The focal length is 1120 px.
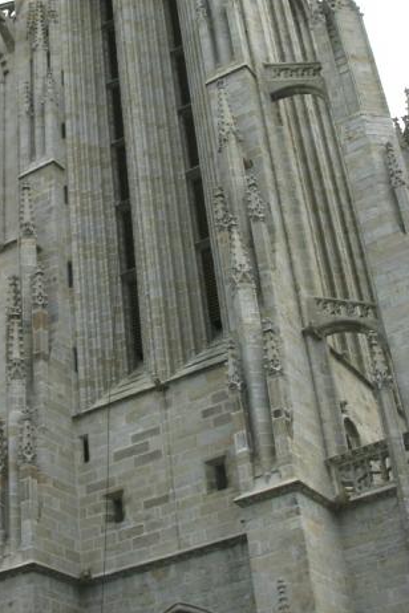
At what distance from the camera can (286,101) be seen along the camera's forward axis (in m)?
23.3

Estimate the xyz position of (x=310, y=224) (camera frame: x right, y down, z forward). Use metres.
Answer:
(1.96, -1.53, 20.91)

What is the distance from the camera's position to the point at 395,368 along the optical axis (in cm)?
1693

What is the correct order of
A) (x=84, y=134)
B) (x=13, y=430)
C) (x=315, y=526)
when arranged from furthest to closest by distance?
(x=84, y=134) > (x=13, y=430) > (x=315, y=526)

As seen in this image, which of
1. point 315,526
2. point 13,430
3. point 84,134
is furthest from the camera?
point 84,134

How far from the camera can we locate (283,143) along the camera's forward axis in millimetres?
20647

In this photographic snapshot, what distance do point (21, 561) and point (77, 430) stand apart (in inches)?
111

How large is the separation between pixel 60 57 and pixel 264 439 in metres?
11.6

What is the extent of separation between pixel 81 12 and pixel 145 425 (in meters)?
11.0

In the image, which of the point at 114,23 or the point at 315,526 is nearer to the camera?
the point at 315,526

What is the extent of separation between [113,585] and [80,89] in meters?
10.9

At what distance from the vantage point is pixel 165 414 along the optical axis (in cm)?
1893

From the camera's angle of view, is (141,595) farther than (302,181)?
No

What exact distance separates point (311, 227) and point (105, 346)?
14.6ft

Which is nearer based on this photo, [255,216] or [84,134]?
[255,216]

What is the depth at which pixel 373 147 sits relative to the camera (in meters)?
19.0

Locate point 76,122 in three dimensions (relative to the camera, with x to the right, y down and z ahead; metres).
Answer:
(-2.70, -3.87, 23.34)

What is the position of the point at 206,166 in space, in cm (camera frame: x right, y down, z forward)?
(4, -267, 2129)

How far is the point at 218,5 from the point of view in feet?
71.0

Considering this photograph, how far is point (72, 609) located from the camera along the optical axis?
1800cm

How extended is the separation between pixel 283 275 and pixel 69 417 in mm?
4659

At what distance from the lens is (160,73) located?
913 inches

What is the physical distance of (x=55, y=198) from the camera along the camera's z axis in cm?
2199
